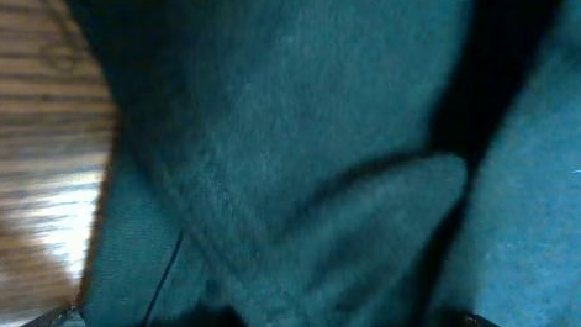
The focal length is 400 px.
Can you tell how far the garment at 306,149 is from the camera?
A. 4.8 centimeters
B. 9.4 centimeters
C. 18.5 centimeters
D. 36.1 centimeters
B. 9.4 centimeters
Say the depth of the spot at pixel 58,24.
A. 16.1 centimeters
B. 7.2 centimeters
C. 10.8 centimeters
B. 7.2 centimeters
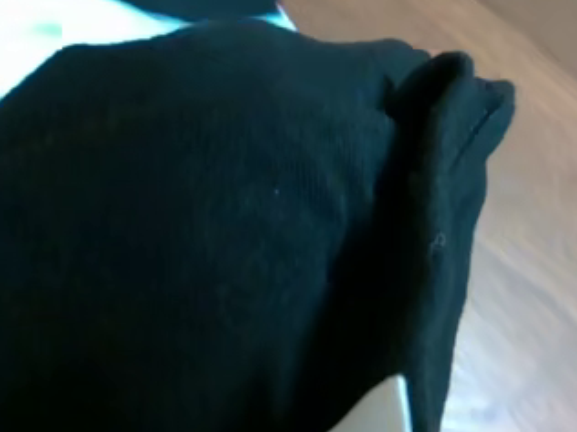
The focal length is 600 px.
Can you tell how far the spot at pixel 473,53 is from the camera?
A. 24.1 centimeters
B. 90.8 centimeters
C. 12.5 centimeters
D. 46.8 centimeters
D. 46.8 centimeters
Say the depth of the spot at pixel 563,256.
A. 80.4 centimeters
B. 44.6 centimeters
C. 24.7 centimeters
B. 44.6 centimeters
